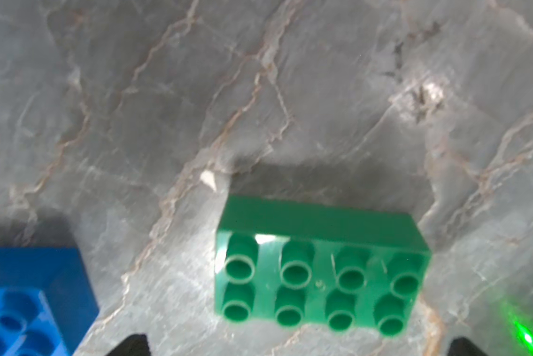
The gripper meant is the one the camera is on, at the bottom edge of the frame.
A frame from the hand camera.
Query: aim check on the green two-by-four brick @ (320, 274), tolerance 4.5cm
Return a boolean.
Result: true
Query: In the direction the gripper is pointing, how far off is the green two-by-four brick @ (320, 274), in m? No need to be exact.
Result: 0.01m
